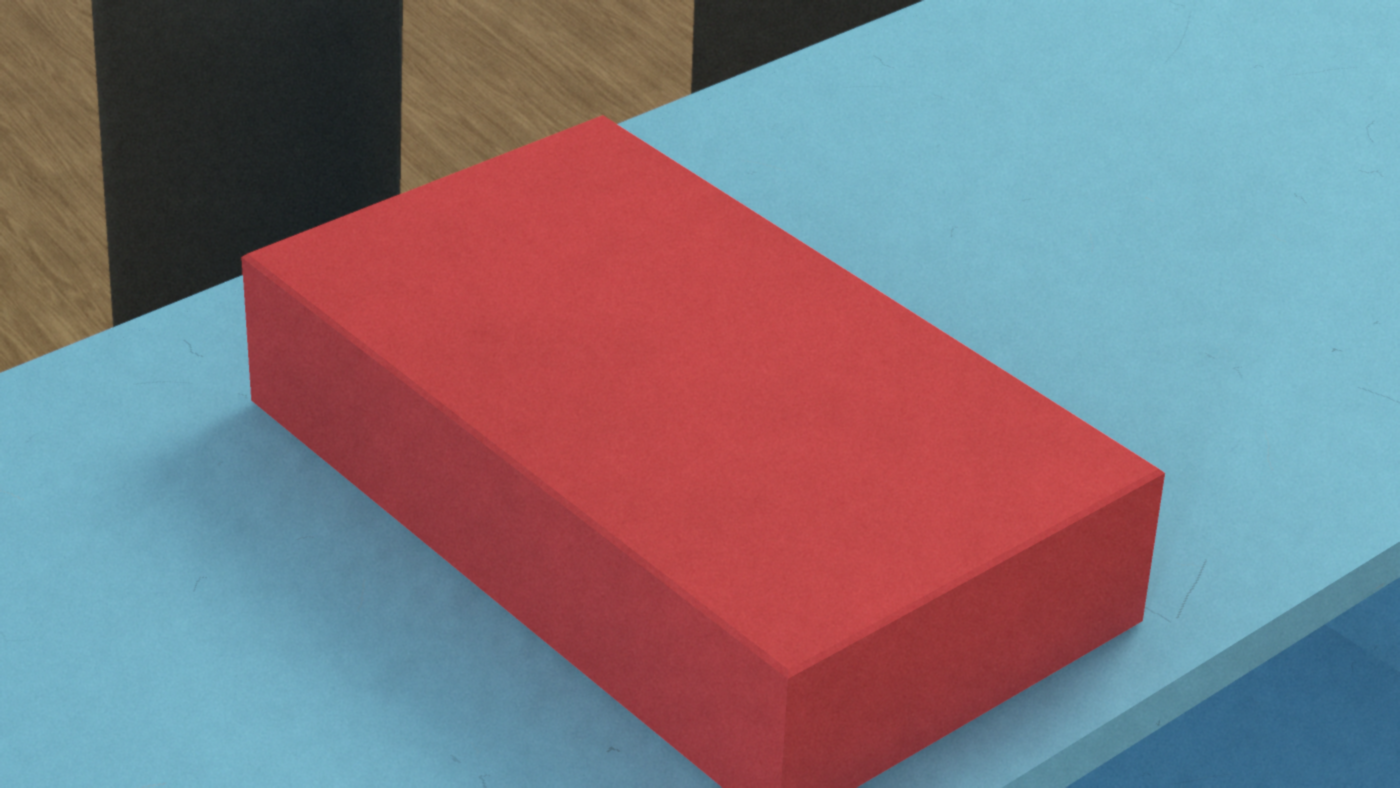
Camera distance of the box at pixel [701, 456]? ~0.479 m.
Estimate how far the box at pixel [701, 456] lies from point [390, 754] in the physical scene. ~0.068 m.
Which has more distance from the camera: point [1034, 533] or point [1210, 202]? Point [1210, 202].
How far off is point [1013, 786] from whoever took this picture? ~0.468 m.
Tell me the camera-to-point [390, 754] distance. ~0.467 m.
